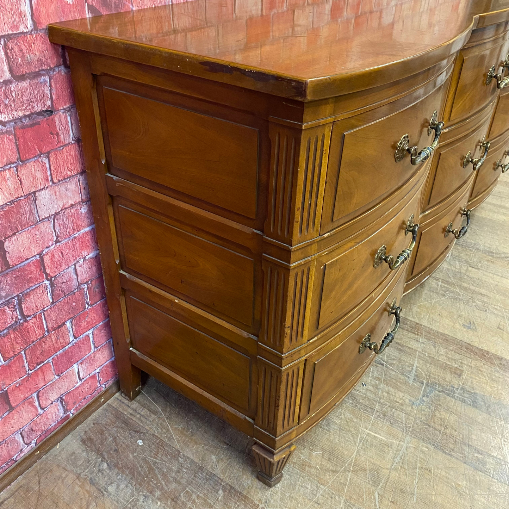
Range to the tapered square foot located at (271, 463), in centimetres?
About 152.6 cm from the camera.

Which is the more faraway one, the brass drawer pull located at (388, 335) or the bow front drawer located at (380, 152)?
It would be the brass drawer pull.

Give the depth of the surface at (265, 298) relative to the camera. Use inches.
Estimated at 51.6 in.

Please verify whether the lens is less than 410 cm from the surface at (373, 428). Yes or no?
yes

